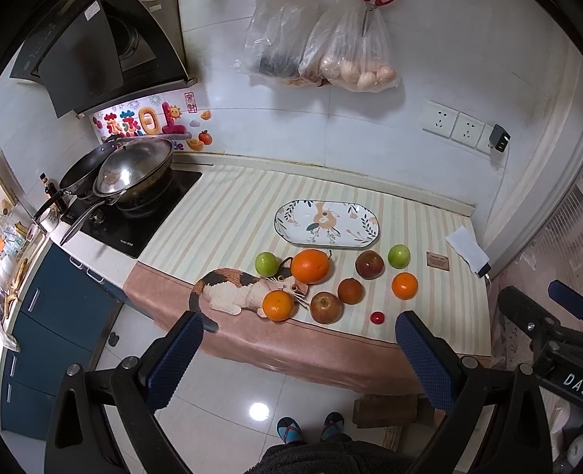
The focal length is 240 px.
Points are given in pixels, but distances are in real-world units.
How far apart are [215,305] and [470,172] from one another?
80.7 centimetres

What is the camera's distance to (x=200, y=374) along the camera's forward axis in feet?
3.39

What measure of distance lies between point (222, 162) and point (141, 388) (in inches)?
34.12

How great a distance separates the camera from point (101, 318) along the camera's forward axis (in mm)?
1075

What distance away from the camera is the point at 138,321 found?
121.2 centimetres

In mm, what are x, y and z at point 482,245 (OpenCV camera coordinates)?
(631, 23, 587)

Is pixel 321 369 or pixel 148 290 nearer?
pixel 321 369

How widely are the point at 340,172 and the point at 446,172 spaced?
347 mm

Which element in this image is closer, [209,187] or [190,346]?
[190,346]

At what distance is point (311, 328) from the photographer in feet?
1.50

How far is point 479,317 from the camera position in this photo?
1.428ft

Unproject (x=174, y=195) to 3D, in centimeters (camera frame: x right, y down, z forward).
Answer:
(-41.0, -14.5, 74.1)

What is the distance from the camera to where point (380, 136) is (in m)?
0.59

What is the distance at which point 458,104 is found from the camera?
421 mm

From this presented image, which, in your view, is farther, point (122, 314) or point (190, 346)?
point (122, 314)

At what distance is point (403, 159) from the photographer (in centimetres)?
62.0

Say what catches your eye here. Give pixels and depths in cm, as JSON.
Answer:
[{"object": "empty oval patterned plate", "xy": [327, 223], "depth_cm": 63.1}, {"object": "dark brownish fruit", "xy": [350, 291], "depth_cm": 46.6}, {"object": "lidded wok", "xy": [133, 173], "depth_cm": 57.0}]

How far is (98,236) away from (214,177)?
1.609 feet
